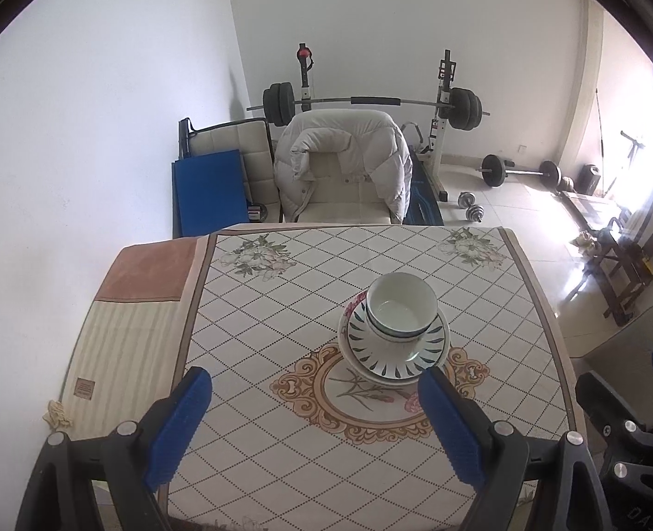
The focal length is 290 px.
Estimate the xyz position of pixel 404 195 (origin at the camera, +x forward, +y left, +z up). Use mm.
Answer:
(1194, -343, 313)

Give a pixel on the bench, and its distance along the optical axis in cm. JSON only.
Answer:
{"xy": [265, 436], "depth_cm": 40.6}

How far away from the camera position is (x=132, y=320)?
0.57 meters

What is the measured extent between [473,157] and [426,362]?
8.274 feet

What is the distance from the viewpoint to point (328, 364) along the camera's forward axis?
19.43 inches

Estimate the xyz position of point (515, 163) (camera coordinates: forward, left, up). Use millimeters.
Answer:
(2273, -1916, 1072)

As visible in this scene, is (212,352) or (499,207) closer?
(212,352)

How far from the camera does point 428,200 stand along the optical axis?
1.75 metres

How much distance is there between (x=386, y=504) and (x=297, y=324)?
37.7cm

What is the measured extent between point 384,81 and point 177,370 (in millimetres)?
2254

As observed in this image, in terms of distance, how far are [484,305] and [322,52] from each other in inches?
80.80

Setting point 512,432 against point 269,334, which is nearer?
point 512,432

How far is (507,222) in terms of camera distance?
1831 mm

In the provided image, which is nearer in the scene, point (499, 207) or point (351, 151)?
point (351, 151)

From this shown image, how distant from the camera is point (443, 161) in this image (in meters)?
2.36

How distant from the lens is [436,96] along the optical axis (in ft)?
6.19

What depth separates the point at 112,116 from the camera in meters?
0.62

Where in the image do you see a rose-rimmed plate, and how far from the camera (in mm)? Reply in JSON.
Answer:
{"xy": [354, 304], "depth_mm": 525}

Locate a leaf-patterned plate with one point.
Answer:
(397,345)

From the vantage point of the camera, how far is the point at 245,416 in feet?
1.41
